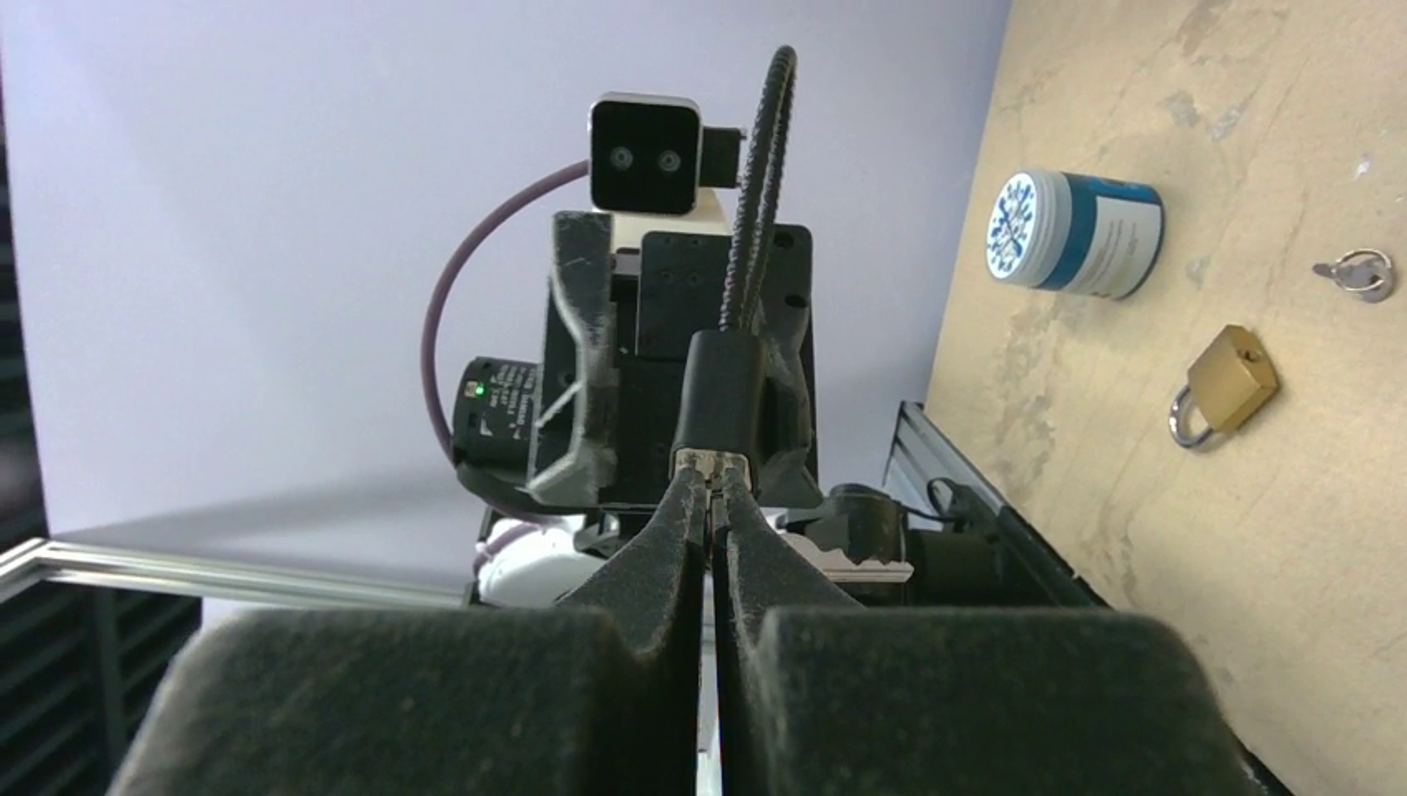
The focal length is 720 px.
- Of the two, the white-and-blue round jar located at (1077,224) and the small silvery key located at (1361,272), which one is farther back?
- the white-and-blue round jar
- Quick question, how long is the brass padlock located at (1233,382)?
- 6 cm
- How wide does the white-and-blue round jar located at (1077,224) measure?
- 6 cm
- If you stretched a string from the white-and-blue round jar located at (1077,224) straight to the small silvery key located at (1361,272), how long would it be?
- 13 cm
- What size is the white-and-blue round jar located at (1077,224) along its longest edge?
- 9 cm
